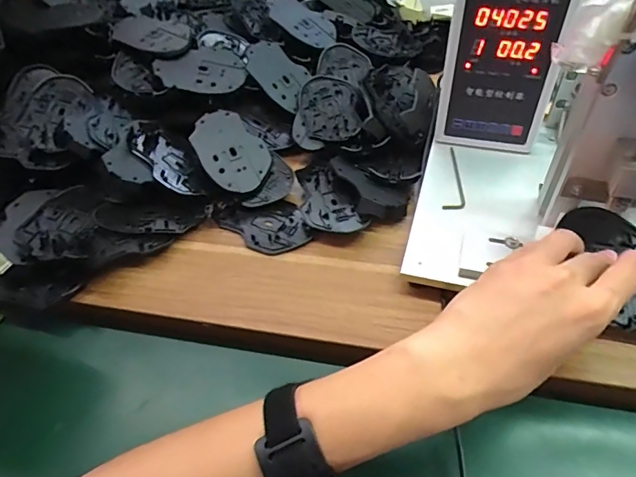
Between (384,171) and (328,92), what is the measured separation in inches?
6.14

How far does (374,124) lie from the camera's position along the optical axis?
20.84 inches

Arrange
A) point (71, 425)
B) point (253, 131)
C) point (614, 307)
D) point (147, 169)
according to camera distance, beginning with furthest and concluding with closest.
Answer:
point (253, 131), point (147, 169), point (71, 425), point (614, 307)

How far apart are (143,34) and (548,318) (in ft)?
2.000

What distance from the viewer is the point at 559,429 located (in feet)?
1.127

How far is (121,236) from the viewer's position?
1.483 ft

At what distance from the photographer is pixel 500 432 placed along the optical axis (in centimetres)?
34.1

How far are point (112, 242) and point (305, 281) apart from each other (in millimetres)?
194

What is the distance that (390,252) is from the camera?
46.0 cm

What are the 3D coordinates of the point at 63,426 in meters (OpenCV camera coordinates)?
(-0.218, 0.160, 0.383)

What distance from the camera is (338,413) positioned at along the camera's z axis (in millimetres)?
260

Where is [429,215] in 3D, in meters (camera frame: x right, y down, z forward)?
(0.112, -0.023, 0.451)

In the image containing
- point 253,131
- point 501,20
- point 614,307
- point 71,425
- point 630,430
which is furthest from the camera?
point 253,131

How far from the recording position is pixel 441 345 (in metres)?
0.267

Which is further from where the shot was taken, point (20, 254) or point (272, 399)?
point (20, 254)

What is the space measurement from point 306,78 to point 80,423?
1.551 feet

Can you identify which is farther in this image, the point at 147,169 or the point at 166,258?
the point at 147,169

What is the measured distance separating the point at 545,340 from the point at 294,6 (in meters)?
0.602

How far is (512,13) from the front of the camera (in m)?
0.421

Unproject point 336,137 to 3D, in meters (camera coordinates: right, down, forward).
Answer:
(0.022, -0.122, 0.543)

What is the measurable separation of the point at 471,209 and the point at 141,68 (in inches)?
17.83

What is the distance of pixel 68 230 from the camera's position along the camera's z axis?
1.547ft

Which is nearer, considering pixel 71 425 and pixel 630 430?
pixel 630 430
